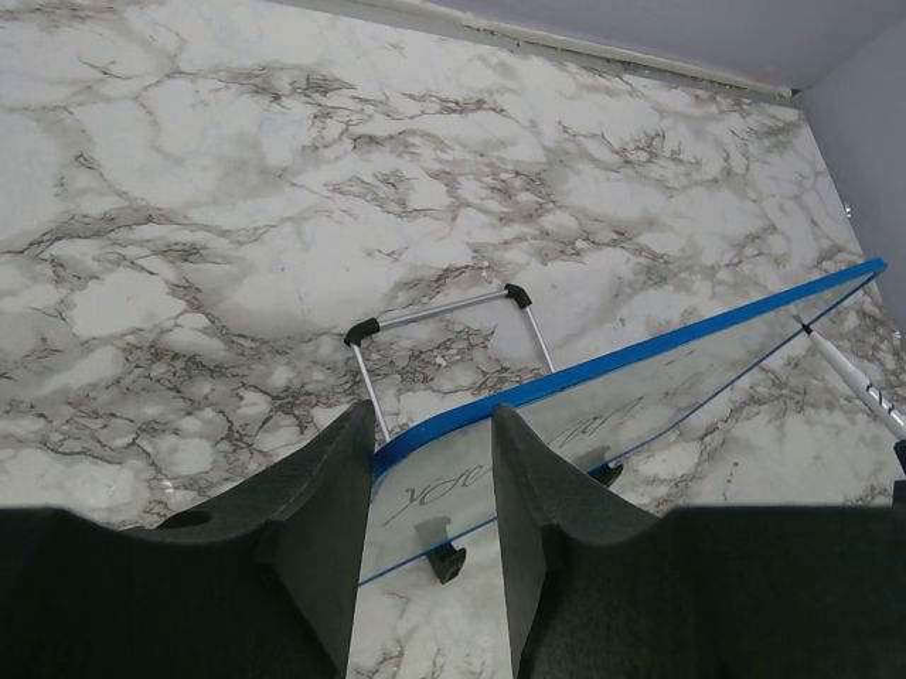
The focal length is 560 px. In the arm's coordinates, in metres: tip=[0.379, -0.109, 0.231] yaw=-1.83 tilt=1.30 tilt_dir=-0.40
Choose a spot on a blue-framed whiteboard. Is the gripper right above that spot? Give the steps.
Blue-framed whiteboard: at (448, 488)
Going straight down, the gripper lands at: (424, 421)
Error right in the picture ≈ 0.033 m
Error up in the picture ≈ -0.009 m
Picture right, in the arm's axes = (cos(yaw), sin(yaw)) = (cos(-1.83), sin(-1.83)) = (-0.256, -0.967)
Picture up, in the arm's axes = (-sin(yaw), cos(yaw)) = (0.967, -0.256)
Move = error right * picture right + error up * picture up = 0.033 * (-0.256, -0.967) + (-0.009) * (0.967, -0.256) = (-0.017, -0.030) m
New position = tip + move = (0.379, -0.109) + (-0.017, -0.030) = (0.362, -0.139) m
Distance to move = sqrt((-0.017)^2 + (-0.030)^2) = 0.034 m
Lined up (within 0.02 m)? 0.034 >= 0.02, so no
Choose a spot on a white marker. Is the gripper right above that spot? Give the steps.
White marker: at (869, 395)
Going straight down, the gripper lands at: (424, 421)
Error right in the picture ≈ 0.263 m
Error up in the picture ≈ 0.046 m
Picture right, in the arm's axes = (cos(yaw), sin(yaw)) = (cos(-1.83), sin(-1.83)) = (-0.256, -0.967)
Picture up, in the arm's axes = (-sin(yaw), cos(yaw)) = (0.967, -0.256)
Move = error right * picture right + error up * picture up = 0.263 * (-0.256, -0.967) + 0.046 * (0.967, -0.256) = (-0.023, -0.266) m
New position = tip + move = (0.379, -0.109) + (-0.023, -0.266) = (0.356, -0.375) m
Distance to move = sqrt((-0.023)^2 + (-0.266)^2) = 0.267 m
Lined up (within 0.02 m)? 0.267 >= 0.02, so no
